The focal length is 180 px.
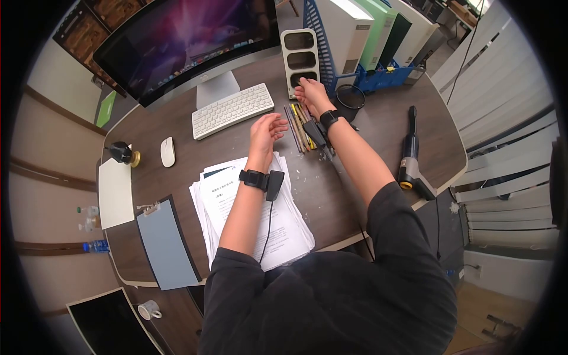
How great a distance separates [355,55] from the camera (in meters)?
0.36

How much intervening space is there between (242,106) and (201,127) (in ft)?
0.51

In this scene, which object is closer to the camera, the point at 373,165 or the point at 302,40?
the point at 373,165

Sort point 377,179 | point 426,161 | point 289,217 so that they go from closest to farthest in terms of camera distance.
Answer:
point 377,179, point 289,217, point 426,161

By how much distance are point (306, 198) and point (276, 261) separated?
19.2 cm

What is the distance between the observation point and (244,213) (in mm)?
382

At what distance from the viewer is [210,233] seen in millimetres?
475

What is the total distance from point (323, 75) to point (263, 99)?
8.29 inches

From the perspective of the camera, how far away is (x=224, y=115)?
0.54 meters

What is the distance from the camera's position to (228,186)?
1.587ft

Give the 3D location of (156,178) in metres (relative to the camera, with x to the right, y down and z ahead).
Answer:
(-0.477, -0.017, 0.539)

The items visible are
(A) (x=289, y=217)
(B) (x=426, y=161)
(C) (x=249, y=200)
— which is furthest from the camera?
(B) (x=426, y=161)

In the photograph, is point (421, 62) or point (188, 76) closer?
point (421, 62)

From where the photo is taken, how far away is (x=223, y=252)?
0.35 metres

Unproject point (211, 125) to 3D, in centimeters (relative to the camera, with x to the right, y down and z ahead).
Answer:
(-24.7, -18.6, 53.5)

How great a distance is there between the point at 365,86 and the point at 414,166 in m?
0.31

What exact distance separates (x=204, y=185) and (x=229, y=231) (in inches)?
7.15

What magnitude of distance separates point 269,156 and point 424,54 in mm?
657

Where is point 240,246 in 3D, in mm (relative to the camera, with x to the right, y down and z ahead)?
(-101, 137, 366)

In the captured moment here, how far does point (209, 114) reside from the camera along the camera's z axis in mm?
551

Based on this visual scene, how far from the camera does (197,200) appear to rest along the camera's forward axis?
1.654ft

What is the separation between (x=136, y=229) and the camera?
513mm

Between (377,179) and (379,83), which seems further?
(379,83)
